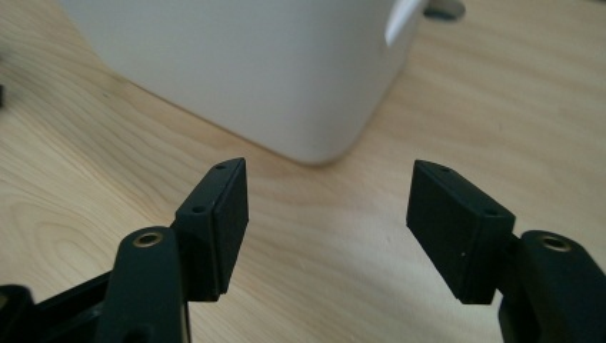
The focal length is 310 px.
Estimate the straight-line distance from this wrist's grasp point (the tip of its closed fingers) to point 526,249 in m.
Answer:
0.061

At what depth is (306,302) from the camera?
181 millimetres

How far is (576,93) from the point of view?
10.05 inches

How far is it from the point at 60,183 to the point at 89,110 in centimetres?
7.2

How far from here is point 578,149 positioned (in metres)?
0.227

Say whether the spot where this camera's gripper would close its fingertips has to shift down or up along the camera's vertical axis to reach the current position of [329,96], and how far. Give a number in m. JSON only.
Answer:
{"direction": "up", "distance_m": 0.048}

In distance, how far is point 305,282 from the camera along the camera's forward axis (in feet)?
0.614

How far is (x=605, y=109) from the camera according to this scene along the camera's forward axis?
9.68 inches

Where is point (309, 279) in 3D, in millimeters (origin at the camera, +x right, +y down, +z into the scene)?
(5, 65, 188)

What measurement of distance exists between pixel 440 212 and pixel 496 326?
130mm

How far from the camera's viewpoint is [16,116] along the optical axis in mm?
267

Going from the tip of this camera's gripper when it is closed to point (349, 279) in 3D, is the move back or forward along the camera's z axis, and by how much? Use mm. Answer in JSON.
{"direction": "forward", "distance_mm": 74}

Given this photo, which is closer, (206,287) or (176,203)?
(206,287)

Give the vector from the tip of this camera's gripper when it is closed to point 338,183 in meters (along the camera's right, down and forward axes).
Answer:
(0.017, 0.000, 0.107)

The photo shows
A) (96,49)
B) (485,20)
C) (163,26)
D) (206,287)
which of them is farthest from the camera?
(485,20)

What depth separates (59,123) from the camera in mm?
261

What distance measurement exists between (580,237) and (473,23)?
220 mm

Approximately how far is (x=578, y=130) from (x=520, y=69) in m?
0.072

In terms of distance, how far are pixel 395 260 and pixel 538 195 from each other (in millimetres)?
113

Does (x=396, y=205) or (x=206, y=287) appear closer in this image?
(x=206, y=287)

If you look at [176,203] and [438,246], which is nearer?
[438,246]

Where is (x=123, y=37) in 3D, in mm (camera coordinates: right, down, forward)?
(-123, -93, 212)

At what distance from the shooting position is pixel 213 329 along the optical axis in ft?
0.578

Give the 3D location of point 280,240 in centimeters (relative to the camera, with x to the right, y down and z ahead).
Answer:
(-1.3, 4.4, 20.1)

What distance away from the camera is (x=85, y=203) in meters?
0.221

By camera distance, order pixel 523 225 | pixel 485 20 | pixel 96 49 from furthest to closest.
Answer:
pixel 485 20 → pixel 96 49 → pixel 523 225

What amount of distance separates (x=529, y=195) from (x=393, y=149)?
95mm
